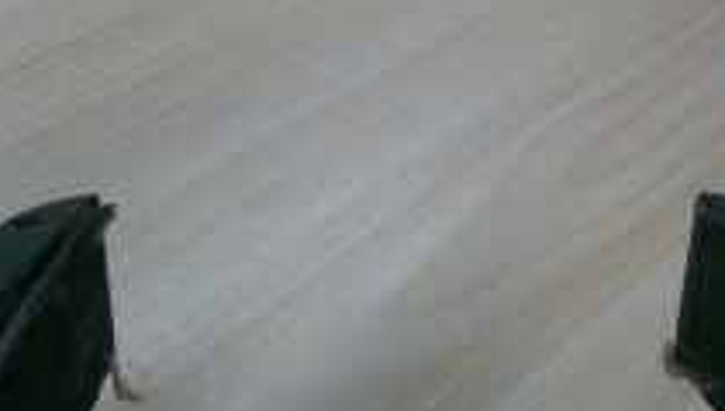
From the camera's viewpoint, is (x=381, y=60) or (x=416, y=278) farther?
(x=381, y=60)

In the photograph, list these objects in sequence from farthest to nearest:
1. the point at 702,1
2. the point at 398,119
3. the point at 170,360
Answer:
the point at 702,1
the point at 398,119
the point at 170,360

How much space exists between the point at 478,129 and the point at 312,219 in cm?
4.7

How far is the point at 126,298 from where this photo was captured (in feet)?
0.433

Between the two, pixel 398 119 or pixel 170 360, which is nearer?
pixel 170 360

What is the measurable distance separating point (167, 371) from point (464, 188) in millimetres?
72

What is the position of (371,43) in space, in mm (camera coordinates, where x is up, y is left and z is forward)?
(39, -2, 178)

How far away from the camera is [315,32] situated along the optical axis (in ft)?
0.576

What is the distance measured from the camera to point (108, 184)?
0.143 metres

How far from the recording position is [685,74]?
0.646 ft

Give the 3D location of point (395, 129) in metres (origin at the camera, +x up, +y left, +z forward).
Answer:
(0.017, -0.007, 0.166)

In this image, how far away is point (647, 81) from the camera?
19.2 cm

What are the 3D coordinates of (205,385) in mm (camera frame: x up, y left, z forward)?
(-30, 27, 127)

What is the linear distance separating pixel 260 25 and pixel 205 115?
30 mm

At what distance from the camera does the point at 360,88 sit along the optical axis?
6.68 inches

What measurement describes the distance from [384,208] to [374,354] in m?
0.031

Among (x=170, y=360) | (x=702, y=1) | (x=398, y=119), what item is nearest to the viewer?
(x=170, y=360)

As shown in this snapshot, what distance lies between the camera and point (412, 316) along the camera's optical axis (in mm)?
143

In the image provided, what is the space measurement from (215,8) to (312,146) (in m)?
0.044

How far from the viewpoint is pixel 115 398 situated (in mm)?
123

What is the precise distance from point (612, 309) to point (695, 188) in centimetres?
4.3

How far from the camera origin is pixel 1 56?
15.3 cm

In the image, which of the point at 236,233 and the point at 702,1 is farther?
the point at 702,1
